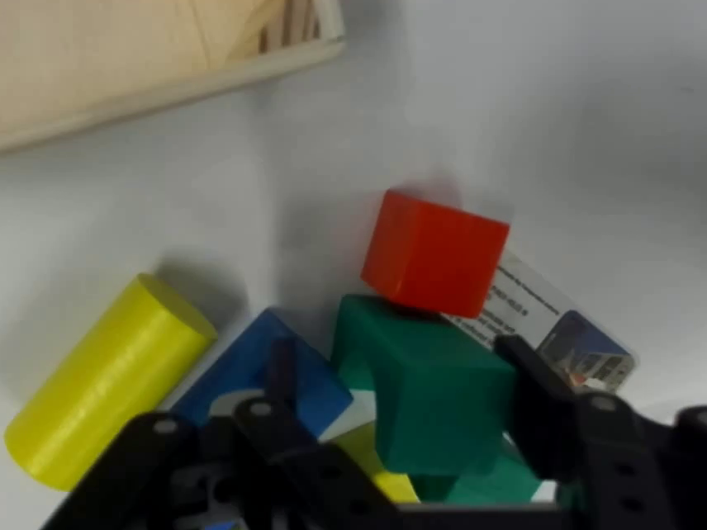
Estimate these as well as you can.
the red block at pixel <436, 247> measured width (meters) = 0.038
sensor-to-blue block at pixel <234, 375> distance (meters) = 0.172
real distance the red block at pixel <436, 247> to the yellow block at pixel <149, 338> (meters) = 0.082
